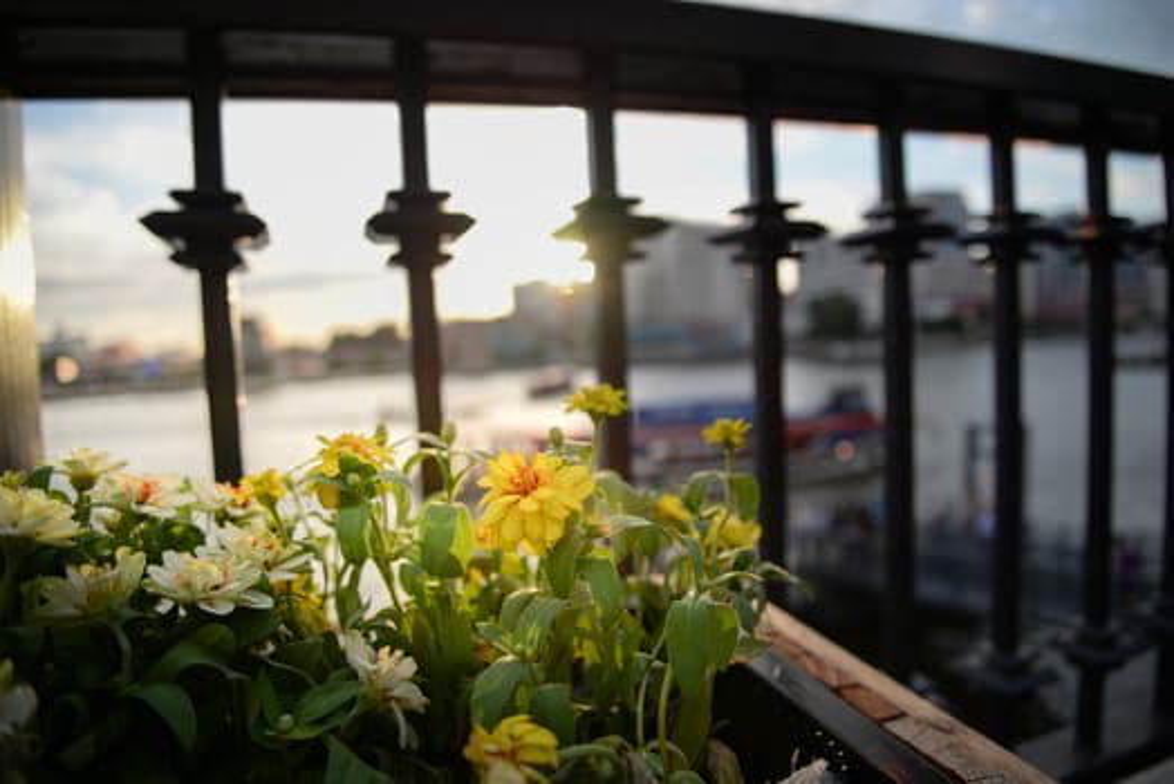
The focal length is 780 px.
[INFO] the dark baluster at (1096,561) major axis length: 0.891 meters
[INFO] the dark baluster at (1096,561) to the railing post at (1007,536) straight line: 0.205 meters
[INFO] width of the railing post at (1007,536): 0.029 meters
